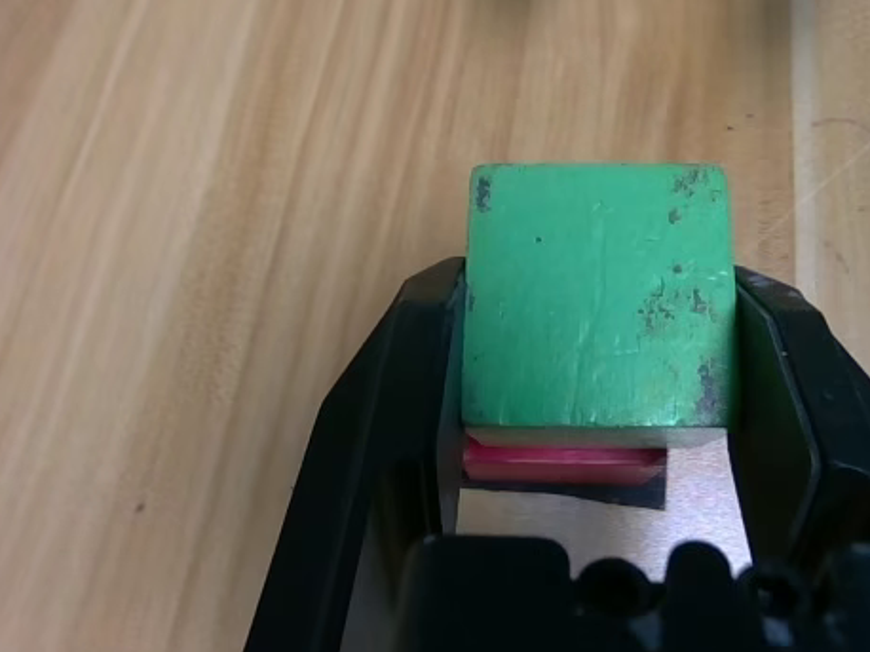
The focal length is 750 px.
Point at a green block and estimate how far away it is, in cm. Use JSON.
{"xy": [603, 265], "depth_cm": 10.9}
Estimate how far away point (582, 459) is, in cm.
14.2
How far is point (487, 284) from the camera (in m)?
0.11
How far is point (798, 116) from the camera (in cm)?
22.1
